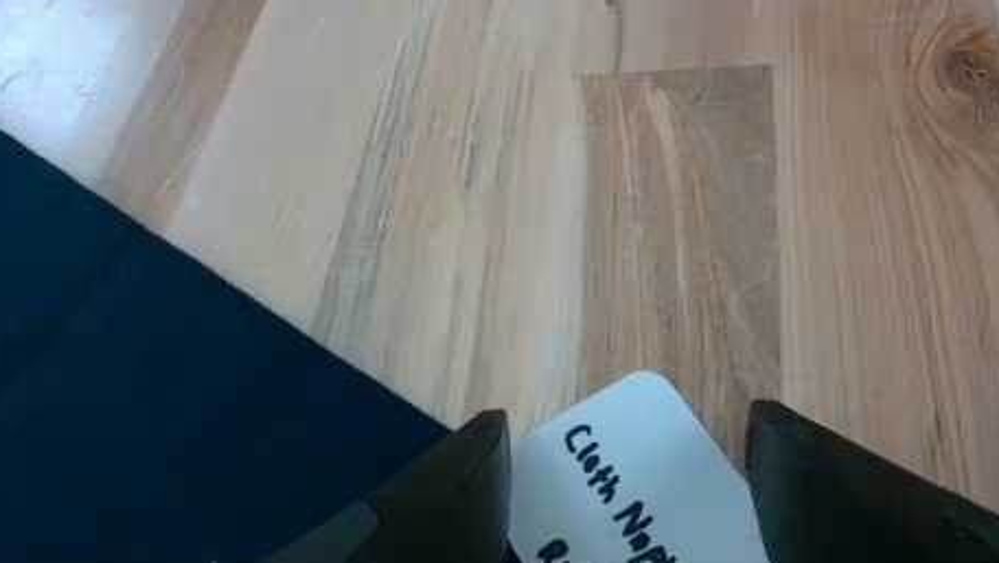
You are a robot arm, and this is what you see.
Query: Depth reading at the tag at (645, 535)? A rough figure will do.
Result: about 4 inches
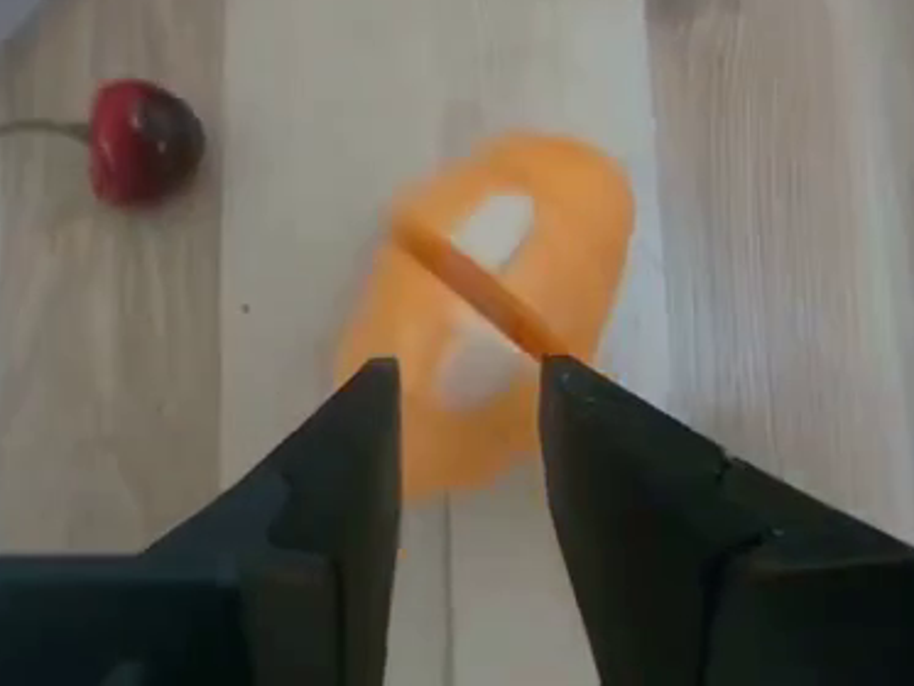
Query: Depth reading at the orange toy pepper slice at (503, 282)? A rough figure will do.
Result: about 5 inches
